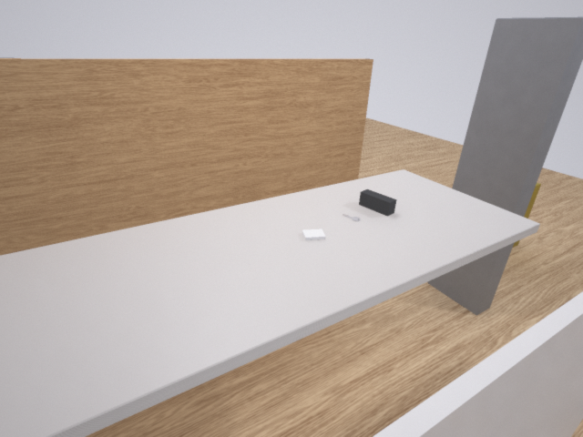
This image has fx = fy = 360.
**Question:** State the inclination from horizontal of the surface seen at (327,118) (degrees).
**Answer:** 90

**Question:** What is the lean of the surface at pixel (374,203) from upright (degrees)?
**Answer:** 1

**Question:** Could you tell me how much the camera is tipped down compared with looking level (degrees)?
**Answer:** 27

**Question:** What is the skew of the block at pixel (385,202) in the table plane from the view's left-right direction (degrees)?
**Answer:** 46

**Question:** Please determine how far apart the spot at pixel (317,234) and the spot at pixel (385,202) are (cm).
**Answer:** 24.5

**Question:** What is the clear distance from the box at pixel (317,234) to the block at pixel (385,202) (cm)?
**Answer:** 21.1

